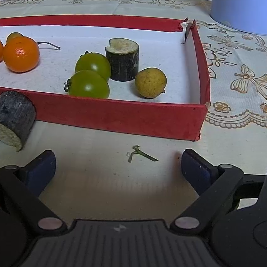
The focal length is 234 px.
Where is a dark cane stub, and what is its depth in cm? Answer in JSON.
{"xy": [122, 60], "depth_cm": 23.1}
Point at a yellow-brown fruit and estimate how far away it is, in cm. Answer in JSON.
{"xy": [150, 82], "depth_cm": 20.8}
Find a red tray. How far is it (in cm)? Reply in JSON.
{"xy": [121, 114], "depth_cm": 17.0}
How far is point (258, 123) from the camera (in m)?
0.19
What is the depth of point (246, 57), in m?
0.30
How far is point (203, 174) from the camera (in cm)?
10.2
